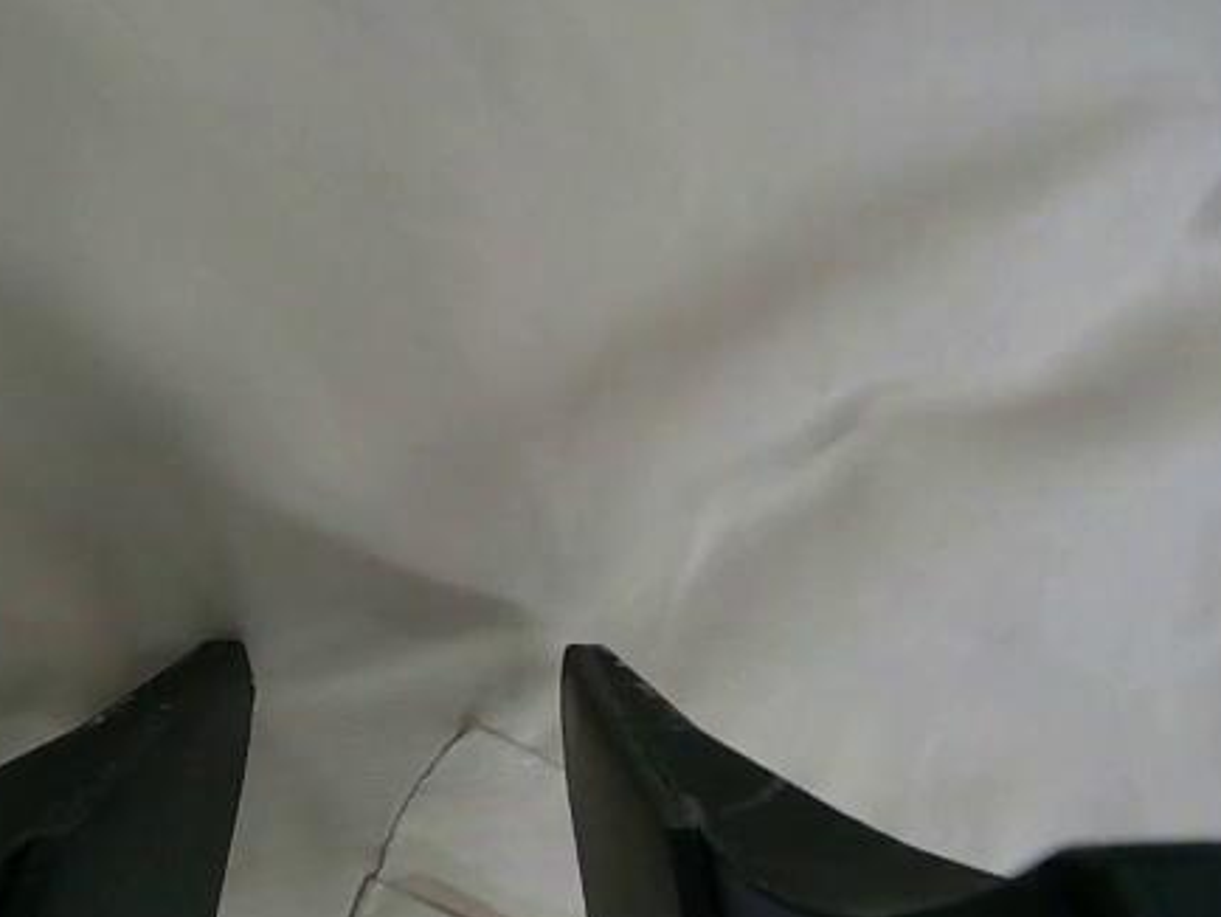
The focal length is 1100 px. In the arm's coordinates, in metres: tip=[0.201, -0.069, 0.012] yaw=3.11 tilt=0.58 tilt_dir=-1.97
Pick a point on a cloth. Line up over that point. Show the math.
Cloth: pixel (538, 282)
Spot straight below the gripper: (405, 639)
Error right in the image ≈ 0.018 m
Error up in the image ≈ 0.050 m
Image right, in the arm's axes = (cos(yaw), sin(yaw)) = (cos(3.11), sin(3.11)) = (-1.000, 0.032)
Image up, in the arm's axes = (-sin(yaw), cos(yaw)) = (-0.032, -1.000)
Move = error right * image right + error up * image up = 0.018 * (-1.000, 0.032) + 0.050 * (-0.032, -1.000) = (-0.020, -0.049) m
Goal = tip + move = (0.201, -0.069) + (-0.020, -0.049) = (0.181, -0.118) m
Length of the move = sqrt((-0.020)^2 + (-0.049)^2) = 0.053 m
Lined up before the move (within 0.02 m)? 0.053 >= 0.02, so no
